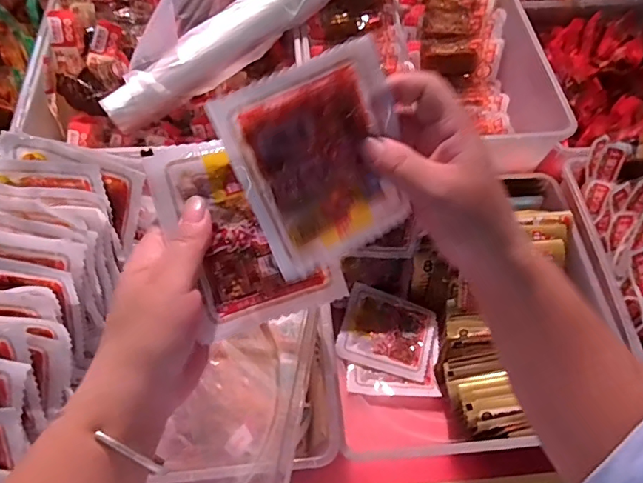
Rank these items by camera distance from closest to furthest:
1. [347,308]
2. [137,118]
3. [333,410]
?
[333,410] → [137,118] → [347,308]

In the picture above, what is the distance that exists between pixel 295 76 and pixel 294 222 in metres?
0.080

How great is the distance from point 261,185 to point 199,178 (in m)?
0.039

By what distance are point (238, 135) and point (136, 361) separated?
121mm

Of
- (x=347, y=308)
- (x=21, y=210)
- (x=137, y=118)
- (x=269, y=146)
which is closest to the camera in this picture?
(x=269, y=146)

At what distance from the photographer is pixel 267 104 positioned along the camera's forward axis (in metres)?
0.251

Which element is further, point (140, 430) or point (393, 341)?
point (393, 341)

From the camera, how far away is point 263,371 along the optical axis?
0.467 meters

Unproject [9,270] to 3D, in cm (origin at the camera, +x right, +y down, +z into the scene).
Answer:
(-21.2, 2.0, 33.3)

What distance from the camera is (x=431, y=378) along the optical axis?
0.579m

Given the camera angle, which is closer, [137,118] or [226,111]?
[226,111]

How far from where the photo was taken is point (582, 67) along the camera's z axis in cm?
72.4

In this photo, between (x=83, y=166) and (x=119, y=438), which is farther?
(x=83, y=166)

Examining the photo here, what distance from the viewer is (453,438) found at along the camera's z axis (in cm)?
56.2

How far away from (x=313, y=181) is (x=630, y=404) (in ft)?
0.717

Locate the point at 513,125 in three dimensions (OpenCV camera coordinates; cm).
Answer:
(24.8, -15.0, 62.4)

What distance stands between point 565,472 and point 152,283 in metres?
0.274

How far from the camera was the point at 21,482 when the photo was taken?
8.57 inches

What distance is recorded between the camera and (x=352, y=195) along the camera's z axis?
28.6 cm

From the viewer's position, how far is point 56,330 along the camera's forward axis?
1.046 feet

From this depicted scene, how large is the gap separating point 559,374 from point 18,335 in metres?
0.329

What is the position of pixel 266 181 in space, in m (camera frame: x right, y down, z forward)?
(-0.030, -0.033, 0.266)

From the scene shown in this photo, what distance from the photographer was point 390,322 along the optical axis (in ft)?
1.978
